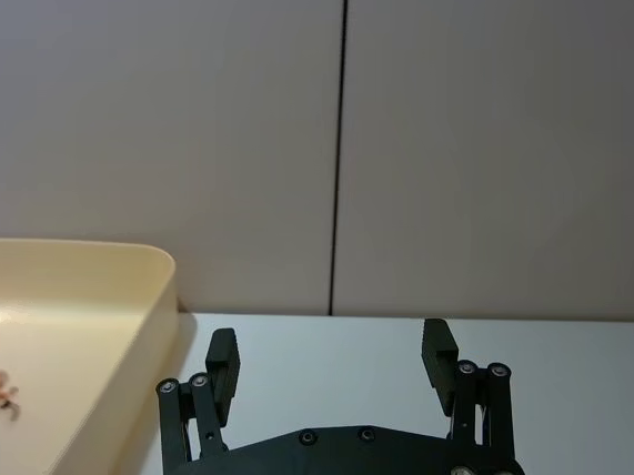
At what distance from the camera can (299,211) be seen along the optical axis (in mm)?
431

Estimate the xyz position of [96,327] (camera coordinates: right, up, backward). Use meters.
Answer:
(-0.220, -0.090, -0.434)

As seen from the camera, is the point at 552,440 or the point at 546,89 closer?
the point at 552,440

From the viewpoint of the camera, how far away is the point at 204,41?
1.158ft

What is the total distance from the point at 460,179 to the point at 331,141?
0.128 m

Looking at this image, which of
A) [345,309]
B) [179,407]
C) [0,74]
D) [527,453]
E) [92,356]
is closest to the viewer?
[179,407]

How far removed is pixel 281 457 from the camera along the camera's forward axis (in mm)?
108

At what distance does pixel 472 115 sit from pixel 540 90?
6.0 centimetres

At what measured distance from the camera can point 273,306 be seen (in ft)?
1.591

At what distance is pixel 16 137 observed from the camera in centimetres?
38.7

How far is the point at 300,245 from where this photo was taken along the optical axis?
45.0 centimetres

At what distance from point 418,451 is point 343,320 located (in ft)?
1.202

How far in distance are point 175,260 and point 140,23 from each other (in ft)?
0.727

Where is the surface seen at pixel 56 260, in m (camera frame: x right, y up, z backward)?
(-0.257, -0.022, -0.429)

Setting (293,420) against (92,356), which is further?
(92,356)

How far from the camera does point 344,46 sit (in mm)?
359

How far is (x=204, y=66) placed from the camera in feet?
1.188

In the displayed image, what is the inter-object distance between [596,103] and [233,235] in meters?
0.355

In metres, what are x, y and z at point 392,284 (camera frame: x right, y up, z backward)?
(0.082, -0.052, -0.475)

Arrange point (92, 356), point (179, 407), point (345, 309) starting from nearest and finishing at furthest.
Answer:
point (179, 407) → point (92, 356) → point (345, 309)

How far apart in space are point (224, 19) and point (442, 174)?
0.758 feet

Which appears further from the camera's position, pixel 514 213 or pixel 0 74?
pixel 514 213

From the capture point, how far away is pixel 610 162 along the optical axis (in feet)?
1.323
